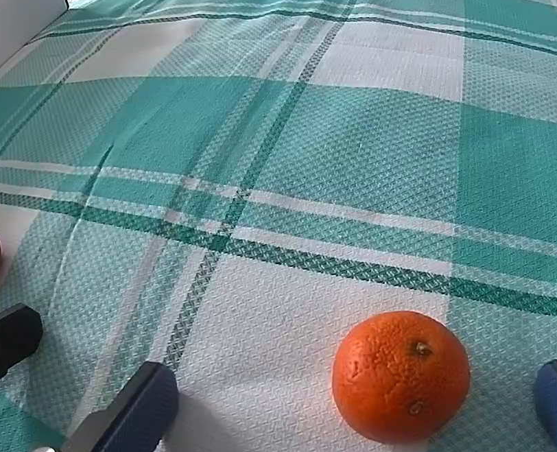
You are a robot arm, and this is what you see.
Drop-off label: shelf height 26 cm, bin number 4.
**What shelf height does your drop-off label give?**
26 cm

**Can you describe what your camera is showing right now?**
A round citrus fruit sits on a green and white cloth, with parts of dark gripper fingers visible near the bottom of the view.

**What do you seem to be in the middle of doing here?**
I seem to be reaching to pick up a piece of fruit from the cloth.

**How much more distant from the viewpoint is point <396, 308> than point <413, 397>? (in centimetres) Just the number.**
3.6

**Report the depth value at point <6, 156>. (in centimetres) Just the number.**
20.9

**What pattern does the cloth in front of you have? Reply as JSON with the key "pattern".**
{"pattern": "plaid"}

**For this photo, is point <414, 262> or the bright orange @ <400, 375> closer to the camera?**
bright orange @ <400, 375>

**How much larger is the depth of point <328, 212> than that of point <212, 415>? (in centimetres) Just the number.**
3.8

